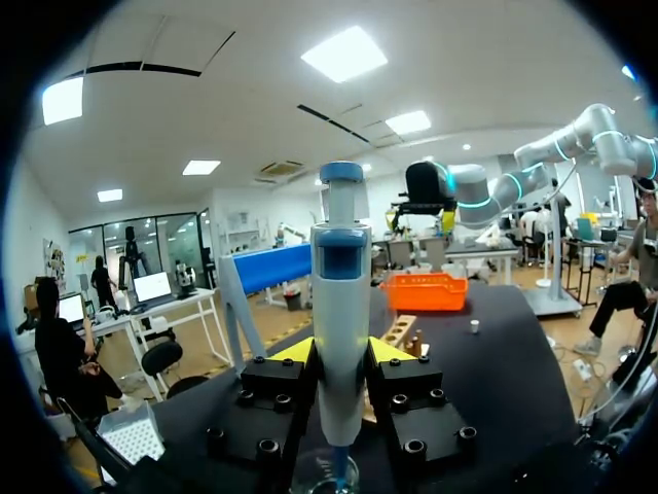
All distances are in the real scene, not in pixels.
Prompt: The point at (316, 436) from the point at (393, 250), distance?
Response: 4.12 meters

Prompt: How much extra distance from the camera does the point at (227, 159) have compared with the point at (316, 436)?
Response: 2.82 meters

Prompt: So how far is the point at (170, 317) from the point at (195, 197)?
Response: 3.09 meters

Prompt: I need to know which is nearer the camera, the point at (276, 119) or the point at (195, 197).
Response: the point at (276, 119)

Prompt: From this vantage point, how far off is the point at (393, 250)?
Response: 4.19 meters

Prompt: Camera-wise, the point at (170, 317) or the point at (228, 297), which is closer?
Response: the point at (228, 297)

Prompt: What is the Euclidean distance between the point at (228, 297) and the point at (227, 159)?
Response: 3.64 meters

